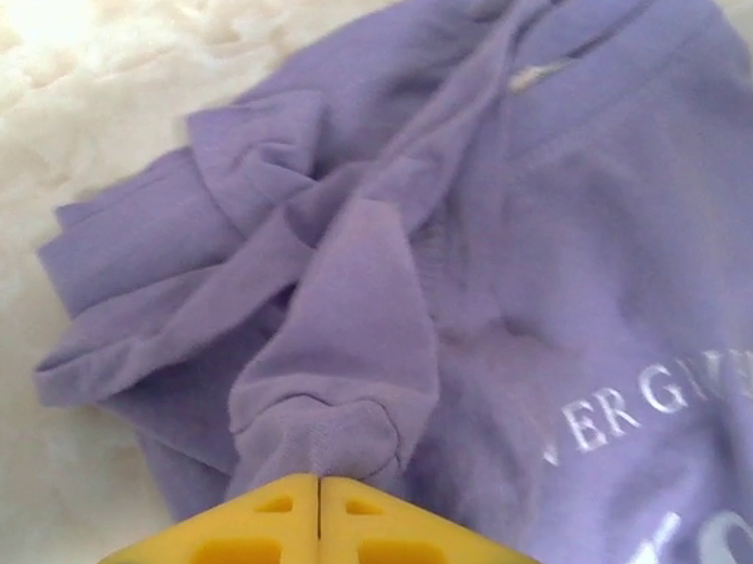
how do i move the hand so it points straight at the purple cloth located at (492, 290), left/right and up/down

1.8 inches right / 0.1 inches up

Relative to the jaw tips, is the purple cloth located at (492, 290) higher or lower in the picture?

higher

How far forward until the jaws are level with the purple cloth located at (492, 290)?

~2.9 inches

